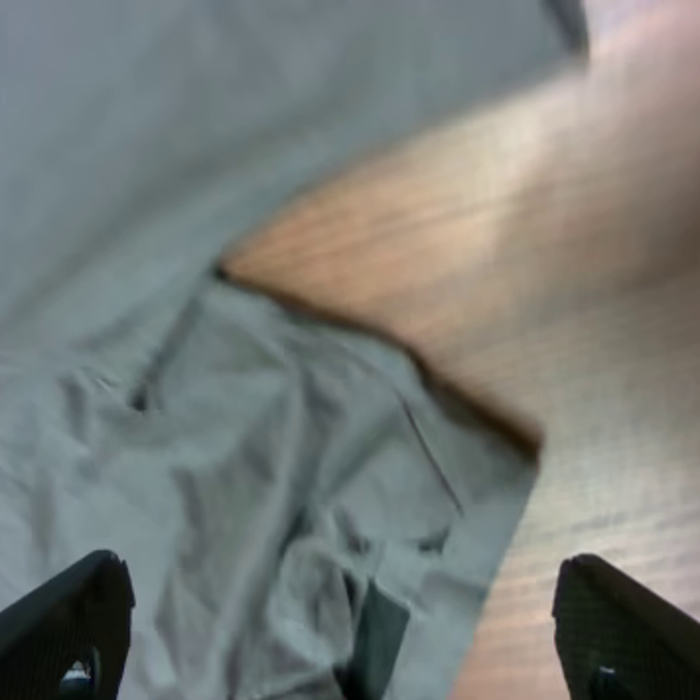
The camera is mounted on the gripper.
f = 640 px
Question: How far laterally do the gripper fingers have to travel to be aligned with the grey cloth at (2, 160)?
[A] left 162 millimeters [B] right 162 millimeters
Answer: A

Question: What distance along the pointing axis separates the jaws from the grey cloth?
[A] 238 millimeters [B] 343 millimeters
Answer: A

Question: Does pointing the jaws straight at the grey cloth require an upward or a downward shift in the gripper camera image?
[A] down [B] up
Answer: B

